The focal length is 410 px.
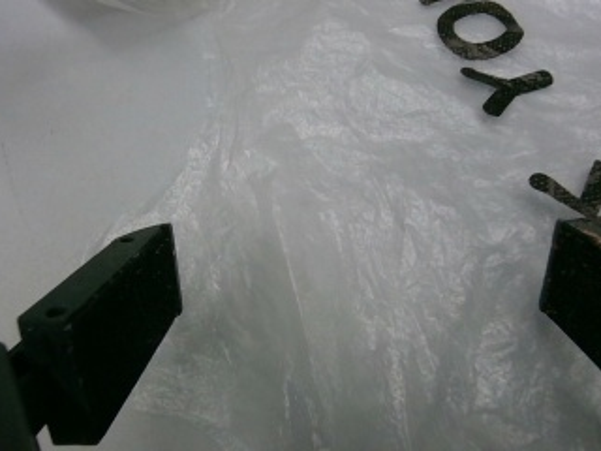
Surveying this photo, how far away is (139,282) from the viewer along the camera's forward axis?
0.082 m

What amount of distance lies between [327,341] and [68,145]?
10.7 cm

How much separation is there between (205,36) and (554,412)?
16.0 centimetres

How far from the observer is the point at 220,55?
14.8 centimetres

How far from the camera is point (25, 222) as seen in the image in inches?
5.02

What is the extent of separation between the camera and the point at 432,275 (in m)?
0.106

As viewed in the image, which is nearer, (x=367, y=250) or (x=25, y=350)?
(x=25, y=350)

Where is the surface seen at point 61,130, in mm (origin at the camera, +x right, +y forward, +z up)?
(-81, 142, 32)

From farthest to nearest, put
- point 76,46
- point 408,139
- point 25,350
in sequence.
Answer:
point 76,46 → point 408,139 → point 25,350

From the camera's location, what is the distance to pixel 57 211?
0.128 m

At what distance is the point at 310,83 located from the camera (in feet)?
0.449

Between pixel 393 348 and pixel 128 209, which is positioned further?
pixel 128 209

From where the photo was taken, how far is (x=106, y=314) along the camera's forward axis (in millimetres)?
71

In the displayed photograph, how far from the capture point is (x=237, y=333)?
10.6 centimetres

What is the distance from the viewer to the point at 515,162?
0.390ft

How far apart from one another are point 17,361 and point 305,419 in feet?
0.196

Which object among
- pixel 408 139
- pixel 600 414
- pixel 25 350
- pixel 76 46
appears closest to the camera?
pixel 25 350

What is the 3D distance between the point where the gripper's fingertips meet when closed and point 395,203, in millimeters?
18

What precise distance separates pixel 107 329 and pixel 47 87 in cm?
12.0

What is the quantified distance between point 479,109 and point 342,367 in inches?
3.55

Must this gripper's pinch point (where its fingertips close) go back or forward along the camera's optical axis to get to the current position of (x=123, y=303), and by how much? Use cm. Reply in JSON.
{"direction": "back", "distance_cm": 3.6}

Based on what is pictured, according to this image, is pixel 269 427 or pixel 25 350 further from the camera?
pixel 269 427

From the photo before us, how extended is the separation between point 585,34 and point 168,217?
0.151 m

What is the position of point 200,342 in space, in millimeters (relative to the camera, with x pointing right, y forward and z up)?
(-25, 106, -30)

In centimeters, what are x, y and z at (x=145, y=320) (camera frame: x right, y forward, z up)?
(-3.1, 8.3, -1.9)

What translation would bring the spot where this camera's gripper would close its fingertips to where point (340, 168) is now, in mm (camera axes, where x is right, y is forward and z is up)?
(-2, 10, 24)

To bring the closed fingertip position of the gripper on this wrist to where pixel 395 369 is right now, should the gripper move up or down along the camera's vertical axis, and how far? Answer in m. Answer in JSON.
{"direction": "down", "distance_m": 0.028}
